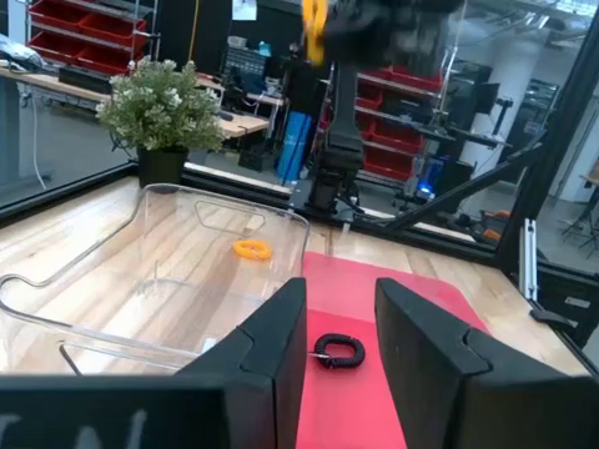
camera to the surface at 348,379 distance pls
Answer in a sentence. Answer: The camera is separated from the surface at 348,379 by 14.6 inches.
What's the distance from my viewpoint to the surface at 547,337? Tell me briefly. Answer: The surface at 547,337 sits 22.2 inches from the camera.
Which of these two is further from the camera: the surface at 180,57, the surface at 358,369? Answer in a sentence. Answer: Looking at the surface at 180,57 and the surface at 358,369, the one further back is the surface at 180,57.
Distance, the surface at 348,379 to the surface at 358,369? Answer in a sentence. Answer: distance from the surface at 348,379 to the surface at 358,369 is roughly 0.8 inches
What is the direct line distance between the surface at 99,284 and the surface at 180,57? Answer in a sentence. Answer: The surface at 99,284 and the surface at 180,57 sit about 144.8 inches from each other.
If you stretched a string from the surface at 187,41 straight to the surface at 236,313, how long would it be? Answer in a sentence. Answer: The straight-line distance between the surface at 187,41 and the surface at 236,313 is 145.6 inches.
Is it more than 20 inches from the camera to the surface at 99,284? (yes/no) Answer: No.
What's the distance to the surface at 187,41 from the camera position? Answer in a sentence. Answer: From where the picture was taken, the surface at 187,41 is about 140.8 inches away.
